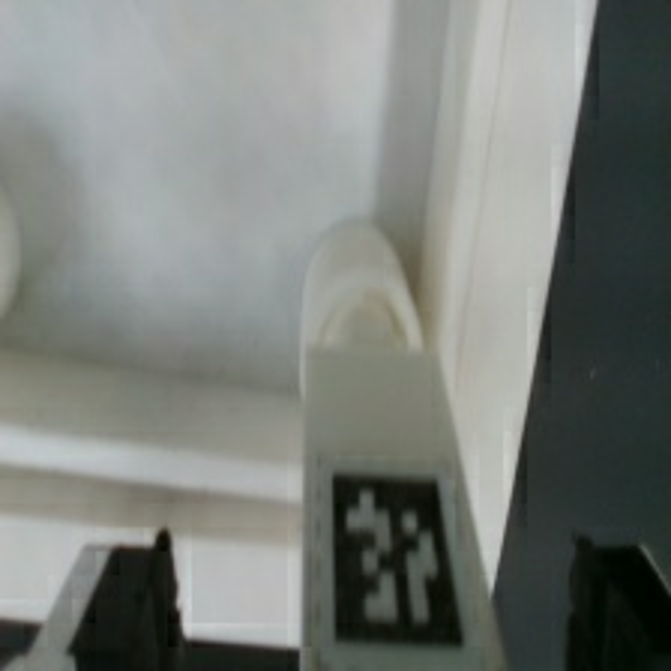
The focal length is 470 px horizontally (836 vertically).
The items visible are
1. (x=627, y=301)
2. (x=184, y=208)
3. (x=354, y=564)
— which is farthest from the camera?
(x=627, y=301)

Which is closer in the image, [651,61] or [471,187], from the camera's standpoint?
[471,187]

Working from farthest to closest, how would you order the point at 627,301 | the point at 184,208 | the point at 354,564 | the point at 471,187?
1. the point at 627,301
2. the point at 184,208
3. the point at 471,187
4. the point at 354,564

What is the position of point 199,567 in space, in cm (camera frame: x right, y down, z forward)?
(-4.0, 3.8, 13.6)

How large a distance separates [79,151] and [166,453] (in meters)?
0.055

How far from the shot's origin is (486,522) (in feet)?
0.461

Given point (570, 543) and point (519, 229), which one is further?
point (570, 543)

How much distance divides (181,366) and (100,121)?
4.6 centimetres

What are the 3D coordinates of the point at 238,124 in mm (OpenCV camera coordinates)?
(-29, -33, 136)

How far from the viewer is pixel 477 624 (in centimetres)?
7.5

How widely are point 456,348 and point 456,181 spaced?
2.6cm

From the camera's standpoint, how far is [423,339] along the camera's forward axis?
0.137m

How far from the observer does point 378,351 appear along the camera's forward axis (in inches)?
4.13

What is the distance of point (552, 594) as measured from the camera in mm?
184

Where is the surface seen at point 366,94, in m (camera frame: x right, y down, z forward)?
(0.008, -0.038, 0.136)

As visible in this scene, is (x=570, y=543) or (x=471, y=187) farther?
(x=570, y=543)

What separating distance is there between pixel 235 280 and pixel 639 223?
13.0 cm

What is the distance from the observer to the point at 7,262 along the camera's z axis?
13.3 centimetres

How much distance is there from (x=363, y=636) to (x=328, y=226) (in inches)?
3.31

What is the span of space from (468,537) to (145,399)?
0.100 meters

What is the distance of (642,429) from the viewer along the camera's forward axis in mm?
172

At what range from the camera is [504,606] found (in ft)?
0.603

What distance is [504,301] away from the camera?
0.125m
